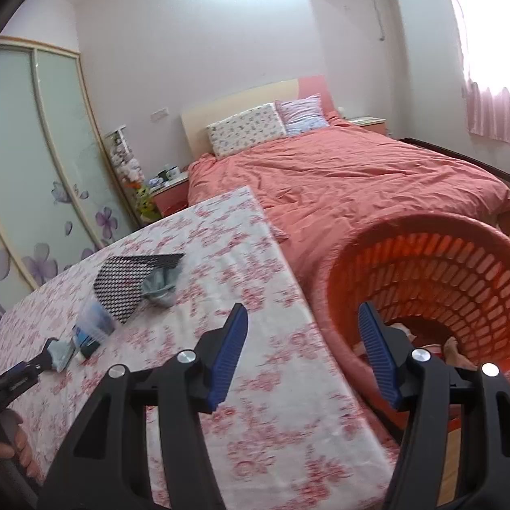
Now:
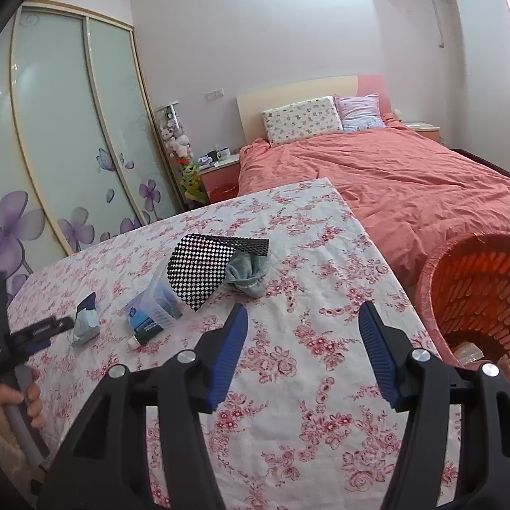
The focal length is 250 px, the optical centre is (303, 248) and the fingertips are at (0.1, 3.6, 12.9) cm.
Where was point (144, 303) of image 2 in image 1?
[80, 322]
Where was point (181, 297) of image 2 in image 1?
[111, 313]
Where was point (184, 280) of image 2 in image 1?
[111, 298]
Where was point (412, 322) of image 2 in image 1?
[299, 316]
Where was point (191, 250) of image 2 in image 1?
[114, 271]
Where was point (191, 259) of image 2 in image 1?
[115, 279]
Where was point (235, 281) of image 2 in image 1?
[148, 293]
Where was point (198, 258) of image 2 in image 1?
[121, 277]
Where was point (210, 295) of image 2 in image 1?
[134, 308]
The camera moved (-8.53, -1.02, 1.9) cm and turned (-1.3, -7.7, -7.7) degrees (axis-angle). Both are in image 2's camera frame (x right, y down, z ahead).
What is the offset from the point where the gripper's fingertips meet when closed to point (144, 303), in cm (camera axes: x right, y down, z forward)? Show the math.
In image 1: (80, 322)
Lens distortion: too large to triangulate
Estimated depth: about 20.4 cm
Right of the camera: about -15.6 cm
Down from the camera: about 5.3 cm
From the fingertips = (right, down, depth) - fingertips = (-15.6, 5.3, 20.4) - (0.1, 3.6, 12.9) = (-15.7, 1.7, 7.5) cm
Is that point where the fingertips would close? no
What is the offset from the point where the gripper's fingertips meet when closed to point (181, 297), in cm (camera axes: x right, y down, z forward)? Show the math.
In image 1: (111, 313)
Lens distortion: too large to triangulate
Estimated depth: about 25.9 cm
Right of the camera: about -14.1 cm
Down from the camera: about 5.6 cm
From the fingertips = (right, down, depth) - fingertips = (-14.1, 5.6, 25.9) - (0.1, 3.6, 12.9) = (-14.2, 2.0, 13.0) cm
Is that point where the fingertips would close? no
